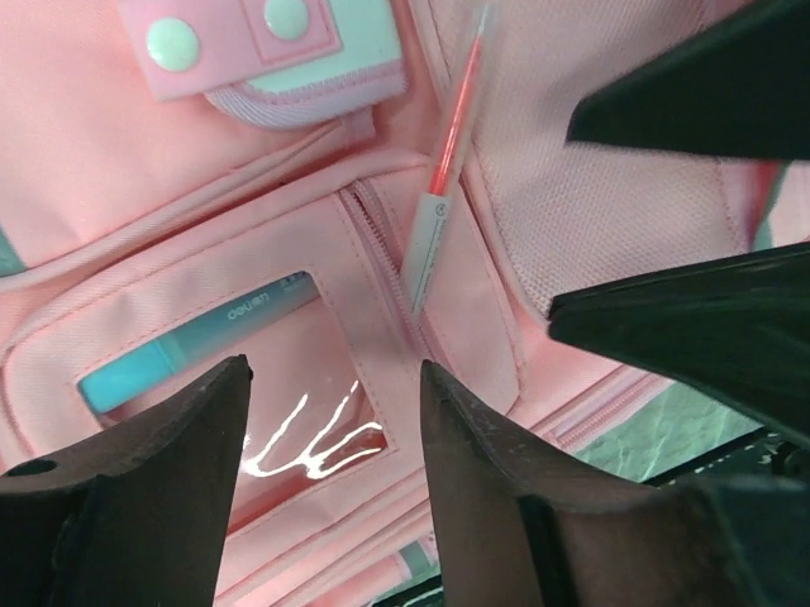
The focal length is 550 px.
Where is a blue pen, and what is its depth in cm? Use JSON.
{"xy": [199, 338], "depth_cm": 17.6}
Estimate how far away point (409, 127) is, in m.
0.176
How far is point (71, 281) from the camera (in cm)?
16.0
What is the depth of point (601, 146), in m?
0.147
